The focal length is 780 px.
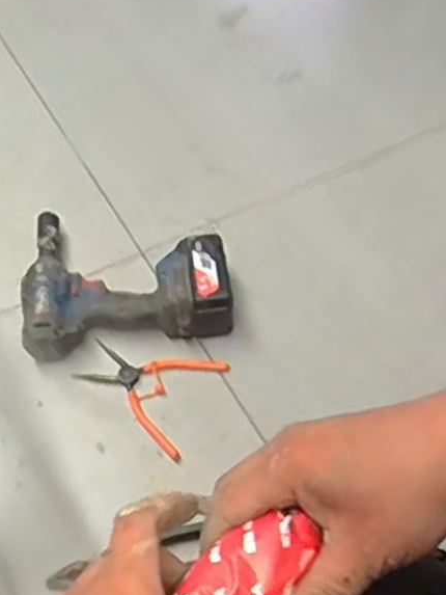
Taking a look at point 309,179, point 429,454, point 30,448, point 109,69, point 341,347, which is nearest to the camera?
point 429,454

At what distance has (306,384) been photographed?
951 millimetres

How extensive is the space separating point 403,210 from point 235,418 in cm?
45.7

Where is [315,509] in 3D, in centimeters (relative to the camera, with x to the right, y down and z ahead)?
(4.3, 9.9, 36.8)

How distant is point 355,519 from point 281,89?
1042 millimetres

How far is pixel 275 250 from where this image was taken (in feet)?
3.529

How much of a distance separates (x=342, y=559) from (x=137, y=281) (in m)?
0.724

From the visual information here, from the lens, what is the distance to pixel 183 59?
4.485 feet

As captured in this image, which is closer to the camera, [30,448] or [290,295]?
[30,448]

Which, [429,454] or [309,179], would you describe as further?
[309,179]

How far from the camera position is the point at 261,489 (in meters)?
0.375

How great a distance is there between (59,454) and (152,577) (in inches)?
23.06

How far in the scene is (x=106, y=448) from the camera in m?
0.888

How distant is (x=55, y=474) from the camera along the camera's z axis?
2.864ft

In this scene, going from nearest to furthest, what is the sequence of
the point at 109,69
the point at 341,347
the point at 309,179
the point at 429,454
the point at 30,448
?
1. the point at 429,454
2. the point at 30,448
3. the point at 341,347
4. the point at 309,179
5. the point at 109,69

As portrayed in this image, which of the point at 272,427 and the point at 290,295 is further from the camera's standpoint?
the point at 290,295

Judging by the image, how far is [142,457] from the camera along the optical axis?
0.879m

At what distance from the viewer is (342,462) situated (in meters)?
0.359

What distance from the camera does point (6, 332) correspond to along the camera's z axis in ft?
3.278

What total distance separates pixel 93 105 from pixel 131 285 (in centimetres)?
39.7

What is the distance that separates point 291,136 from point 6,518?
0.715m

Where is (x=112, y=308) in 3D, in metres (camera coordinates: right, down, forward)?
(-0.136, 0.014, 0.948)

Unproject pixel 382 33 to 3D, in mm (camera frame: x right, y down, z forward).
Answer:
(303, -507, 1562)
